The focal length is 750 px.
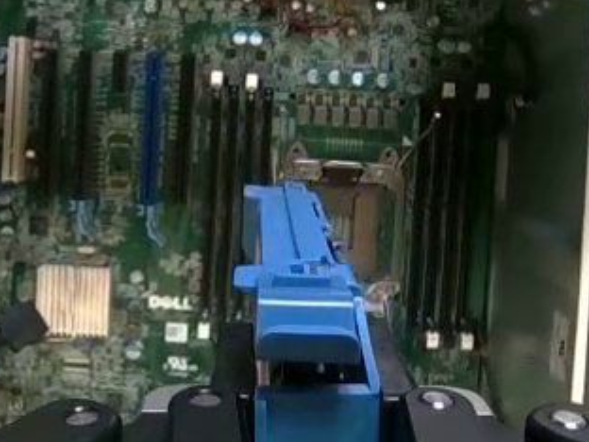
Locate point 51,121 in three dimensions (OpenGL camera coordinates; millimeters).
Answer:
(-146, 59, -435)

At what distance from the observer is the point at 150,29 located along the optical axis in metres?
0.440

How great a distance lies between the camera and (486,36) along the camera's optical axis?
453 mm

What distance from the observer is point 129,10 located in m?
0.438

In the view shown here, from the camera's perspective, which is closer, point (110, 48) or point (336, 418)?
point (336, 418)

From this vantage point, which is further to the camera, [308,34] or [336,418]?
[308,34]

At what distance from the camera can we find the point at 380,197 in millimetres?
457

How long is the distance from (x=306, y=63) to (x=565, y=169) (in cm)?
17.1

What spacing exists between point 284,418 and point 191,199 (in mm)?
339

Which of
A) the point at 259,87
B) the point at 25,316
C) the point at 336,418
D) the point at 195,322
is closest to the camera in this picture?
the point at 336,418

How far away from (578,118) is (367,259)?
0.171m

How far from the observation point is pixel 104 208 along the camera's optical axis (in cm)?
45.1

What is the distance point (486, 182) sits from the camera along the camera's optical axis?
460 millimetres

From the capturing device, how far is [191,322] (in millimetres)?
462

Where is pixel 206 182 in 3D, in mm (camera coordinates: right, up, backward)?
(-54, 24, -450)

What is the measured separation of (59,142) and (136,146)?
4.7cm

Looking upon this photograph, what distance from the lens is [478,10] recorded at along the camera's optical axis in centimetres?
45.2

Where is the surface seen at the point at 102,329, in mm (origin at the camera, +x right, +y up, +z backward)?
(-116, -65, -451)

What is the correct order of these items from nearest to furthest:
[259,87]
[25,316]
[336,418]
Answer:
[336,418]
[25,316]
[259,87]

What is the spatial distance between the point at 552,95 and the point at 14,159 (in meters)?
0.299

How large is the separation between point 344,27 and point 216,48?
79 millimetres

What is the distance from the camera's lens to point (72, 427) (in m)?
0.102
